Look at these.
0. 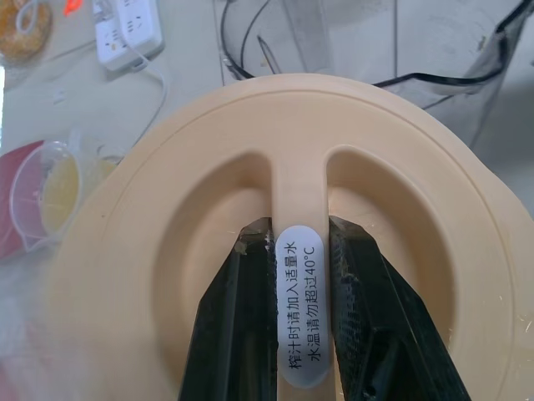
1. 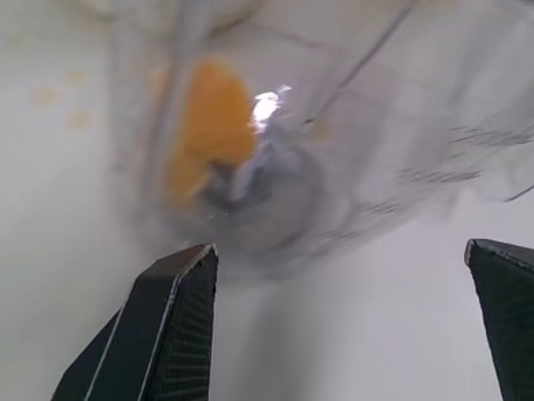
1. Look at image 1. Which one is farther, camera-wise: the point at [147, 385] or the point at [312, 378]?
The point at [312, 378]
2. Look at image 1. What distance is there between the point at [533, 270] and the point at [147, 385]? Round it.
About 2 in
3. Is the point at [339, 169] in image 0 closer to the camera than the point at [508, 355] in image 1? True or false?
False
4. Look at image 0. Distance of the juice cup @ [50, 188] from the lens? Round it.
About 13 in
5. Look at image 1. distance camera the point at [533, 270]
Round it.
About 3 in
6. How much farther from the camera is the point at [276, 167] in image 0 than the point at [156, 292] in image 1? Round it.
1 in
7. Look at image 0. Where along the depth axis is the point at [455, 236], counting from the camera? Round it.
About 4 in
